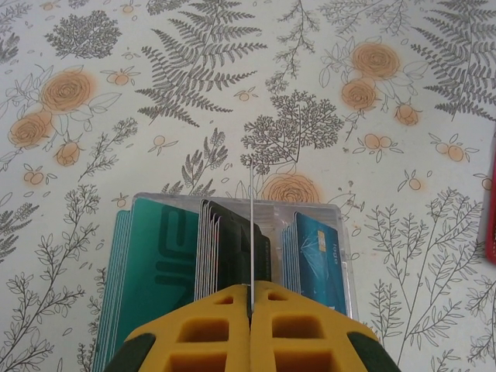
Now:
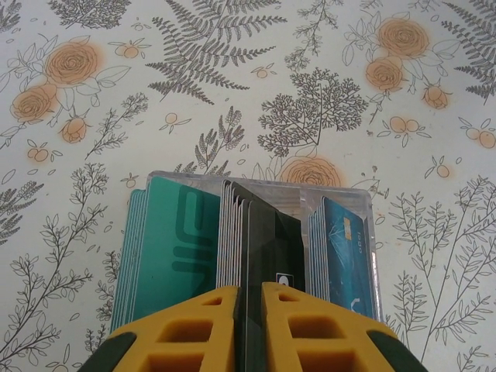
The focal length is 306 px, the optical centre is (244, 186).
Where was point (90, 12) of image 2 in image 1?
[83, 43]
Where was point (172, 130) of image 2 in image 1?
[160, 152]
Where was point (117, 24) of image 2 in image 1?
[109, 54]
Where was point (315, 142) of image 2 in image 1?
[295, 160]
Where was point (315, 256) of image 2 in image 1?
[288, 268]
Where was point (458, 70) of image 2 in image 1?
[427, 89]
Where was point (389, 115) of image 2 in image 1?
[363, 132]
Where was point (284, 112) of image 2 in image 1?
[265, 132]
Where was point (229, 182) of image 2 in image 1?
[207, 201]
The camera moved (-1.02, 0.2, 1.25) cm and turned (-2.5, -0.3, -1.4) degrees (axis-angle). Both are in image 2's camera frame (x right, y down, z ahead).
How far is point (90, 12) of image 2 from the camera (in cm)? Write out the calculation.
Match in image 1: (83, 43)
Lens distortion: small
With the camera's turn undone = (83, 43) rotated by (2.5, 0.3, 1.4) degrees = (85, 23)
Parallax in y = 23 − 12 = 11 px
Pixels from centre = 23 − 186 = -163 px
Depth = (focal length × move down − pixels from centre × move ahead) ÷ parallax = (306 × 0.2 − (-163) × 1.25) ÷ 11 = (61.2 − (-203.75)) ÷ 11 = 264.95 ÷ 11 = 24.1 cm
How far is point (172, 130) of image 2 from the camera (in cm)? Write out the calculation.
Match in image 1: (160, 152)
Lens distortion: small
With the camera's turn undone = (160, 152) rotated by (2.5, 0.3, 1.4) degrees = (162, 136)
Parallax in x = 162 − 172 = -10 px
Pixels from centre = 162 − 244 = -82 px
Depth = (focal length × move right − pixels from centre × move ahead) ÷ parallax = (306 × (-1.02) − (-82) × 1.25) ÷ (-10) = (-312.12 − (-102.5)) ÷ (-10) = -209.62 ÷ (-10) = 21.0 cm
